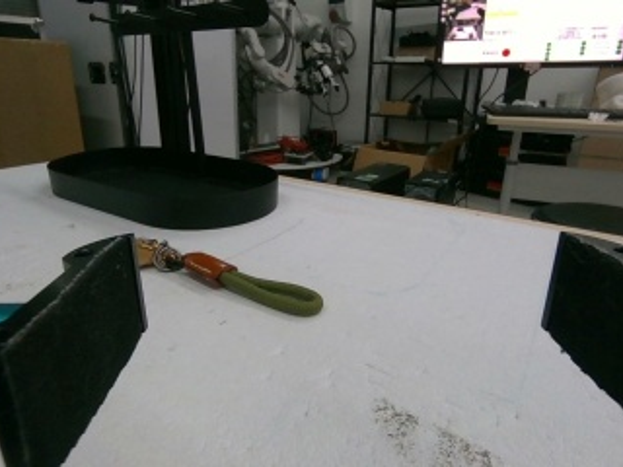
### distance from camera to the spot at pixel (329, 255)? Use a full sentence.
The spot at pixel (329, 255) sits 32.5 cm from the camera.

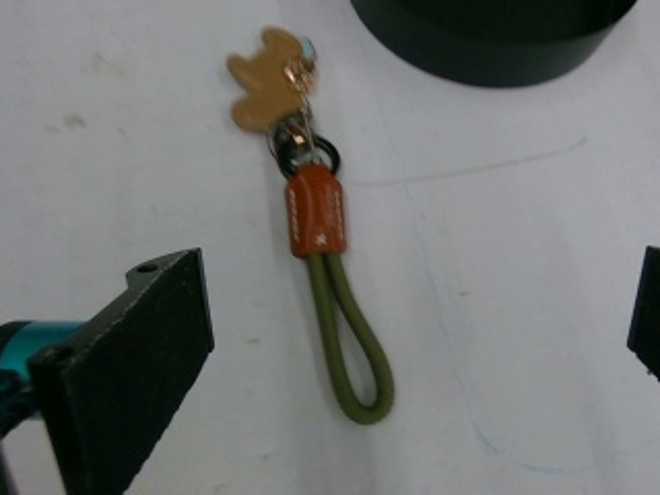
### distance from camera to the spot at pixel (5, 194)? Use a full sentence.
The spot at pixel (5, 194) sits 19.9 cm from the camera.

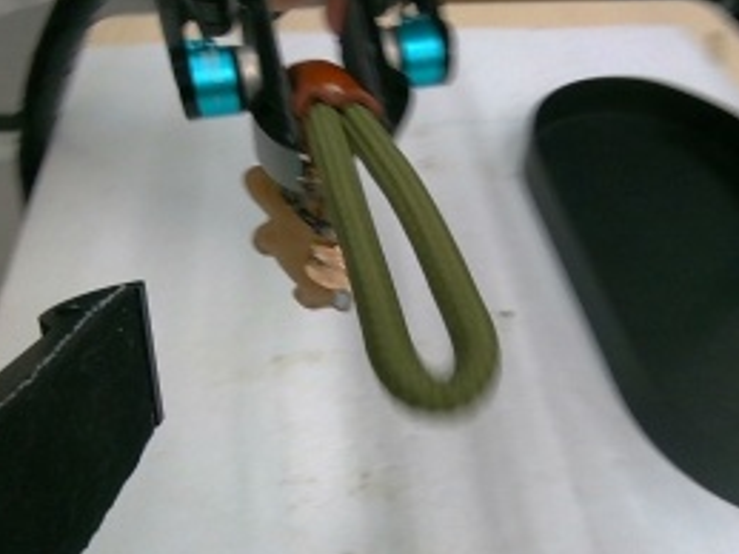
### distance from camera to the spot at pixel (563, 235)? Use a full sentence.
The spot at pixel (563, 235) sits 33.1 cm from the camera.

